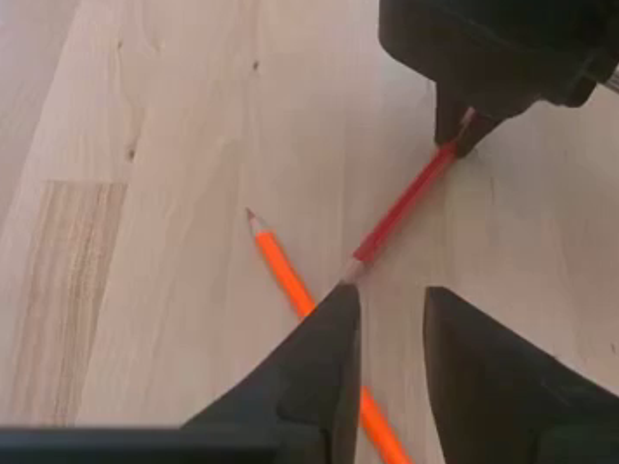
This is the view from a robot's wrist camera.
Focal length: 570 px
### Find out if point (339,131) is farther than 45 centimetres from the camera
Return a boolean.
False

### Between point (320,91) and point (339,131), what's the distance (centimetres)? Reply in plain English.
That's roughly 2.6 centimetres.

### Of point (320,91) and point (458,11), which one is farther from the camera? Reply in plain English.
Point (320,91), by depth.

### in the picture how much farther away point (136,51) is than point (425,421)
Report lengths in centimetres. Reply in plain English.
The gap is 8.3 centimetres.

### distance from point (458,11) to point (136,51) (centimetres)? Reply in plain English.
About 19.4 centimetres apart.

